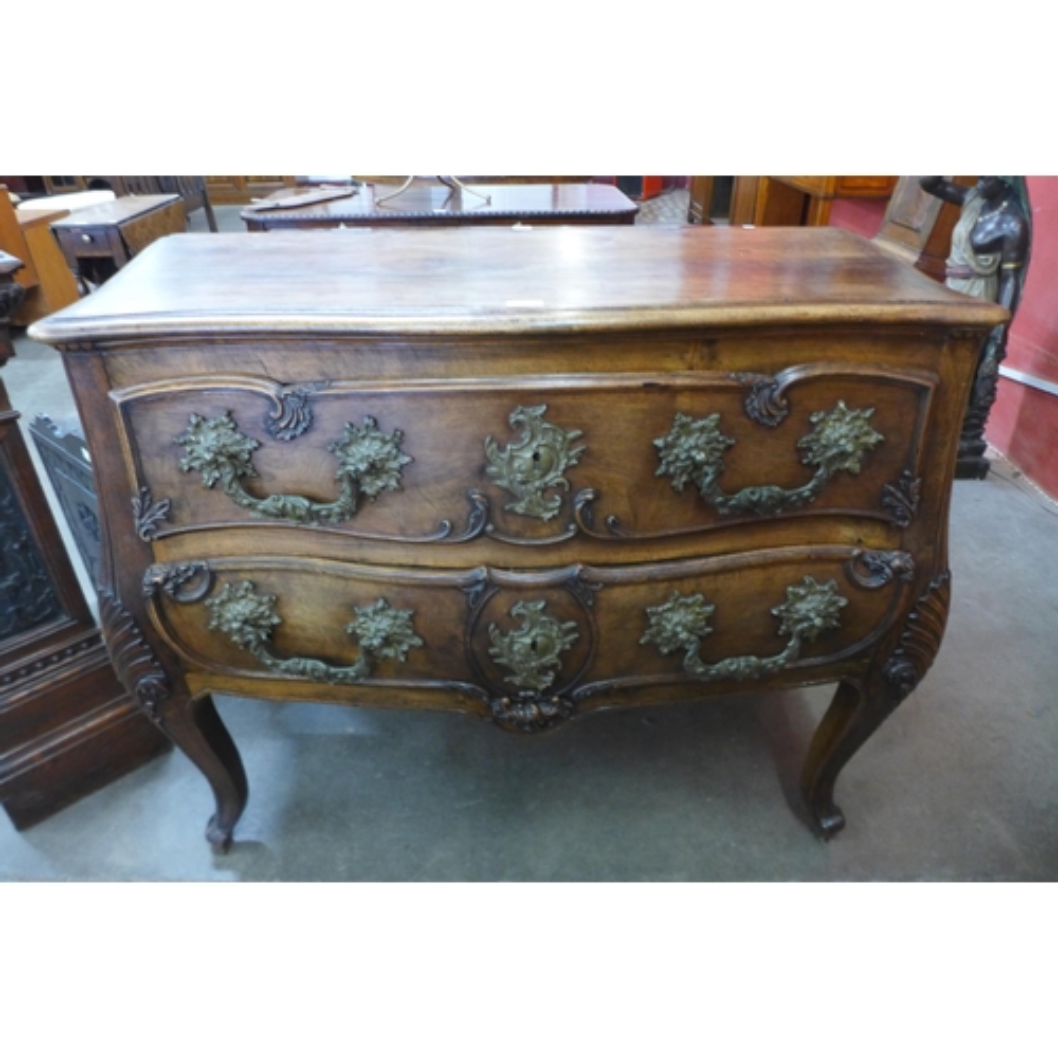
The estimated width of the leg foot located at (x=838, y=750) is 0.07 m.
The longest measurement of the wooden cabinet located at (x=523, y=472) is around 1.11 m.
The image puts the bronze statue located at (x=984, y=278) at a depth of 2.72 m.
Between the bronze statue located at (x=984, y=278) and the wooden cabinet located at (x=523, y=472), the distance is 2.00 m.
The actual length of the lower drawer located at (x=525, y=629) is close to 1.05 m.
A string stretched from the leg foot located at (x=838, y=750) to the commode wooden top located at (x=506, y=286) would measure 0.95 m.
